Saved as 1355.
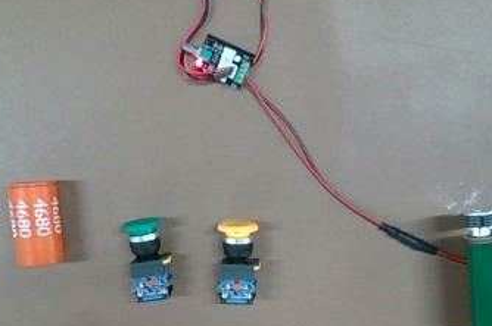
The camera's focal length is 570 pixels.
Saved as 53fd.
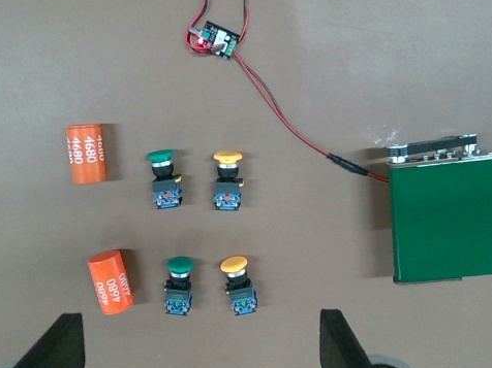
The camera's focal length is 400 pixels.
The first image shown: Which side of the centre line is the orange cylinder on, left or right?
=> Left
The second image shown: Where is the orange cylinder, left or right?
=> Left
